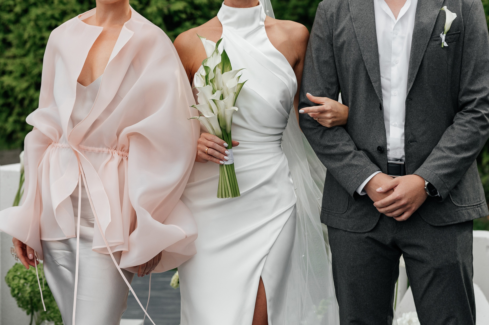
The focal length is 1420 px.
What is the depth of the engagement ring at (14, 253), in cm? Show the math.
Endpoints: (11, 246), (16, 261)
Physical size ≈ 4.6 cm
Apparent size = √((16 − 11)² + (261 − 246)²) = 16 px
Distance = focal length × physical size / apparent size = 1420 × 4.6 / 16 = 408.2 cm
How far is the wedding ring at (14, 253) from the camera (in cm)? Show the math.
Endpoints: (11, 246), (16, 261)
Physical size ≈ 4.6 cm
Apparent size = √((16 − 11)² + (261 − 246)²) = 16 px
Distance = focal length × physical size / apparent size = 1420 × 4.6 / 16 = 408.2 cm
